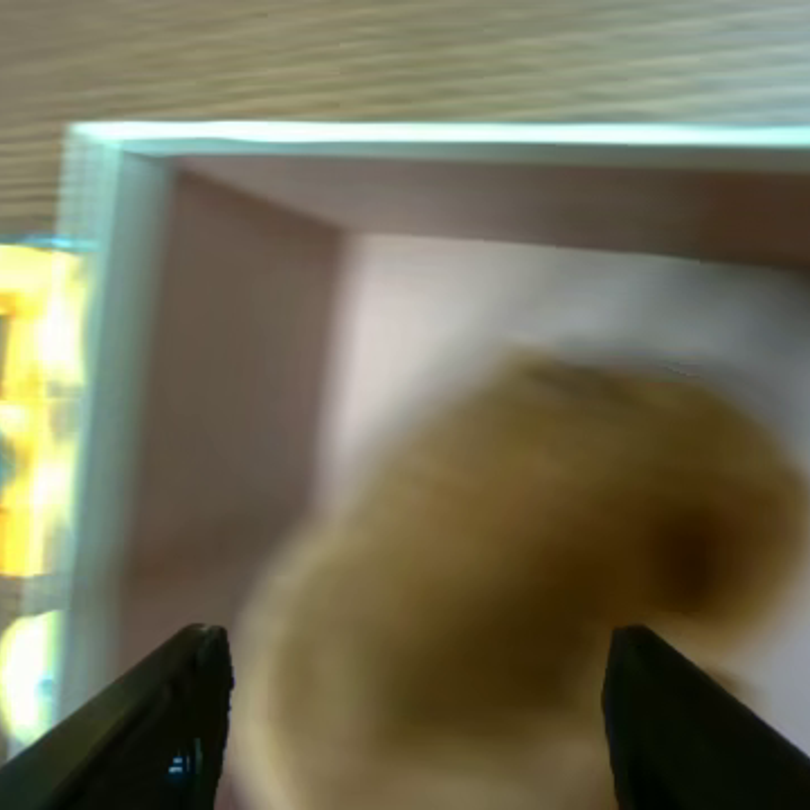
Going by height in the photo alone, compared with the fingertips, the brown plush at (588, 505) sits higher.
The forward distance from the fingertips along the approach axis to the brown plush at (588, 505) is 0.08 m.
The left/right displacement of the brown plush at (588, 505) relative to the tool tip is 0.04 m to the right.
